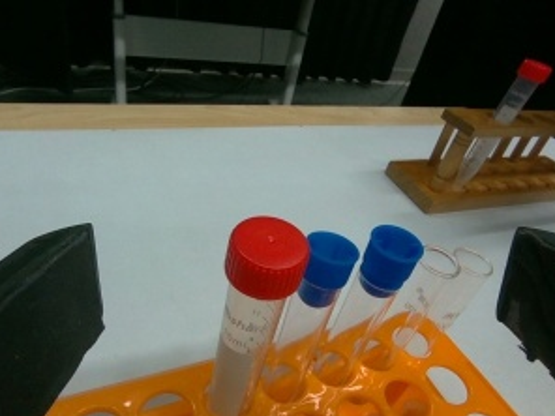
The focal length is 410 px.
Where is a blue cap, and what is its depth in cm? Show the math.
Pixel: (394, 250)
Opposite edges: (366, 291), (404, 231)
Apparent span = sqrt((404 - 366)^2 + (291 - 231)^2) = 71 px
True span: about 2.2 cm
Distance = focal length * true span / apparent span = 410 * 2.2 / 71 = 12.7 cm
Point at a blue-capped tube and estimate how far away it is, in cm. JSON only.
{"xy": [334, 252], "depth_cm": 11.7}
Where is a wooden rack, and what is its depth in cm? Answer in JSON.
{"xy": [518, 178], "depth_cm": 42.4}
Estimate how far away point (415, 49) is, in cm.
265.6
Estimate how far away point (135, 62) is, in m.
2.052
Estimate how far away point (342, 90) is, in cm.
246.3
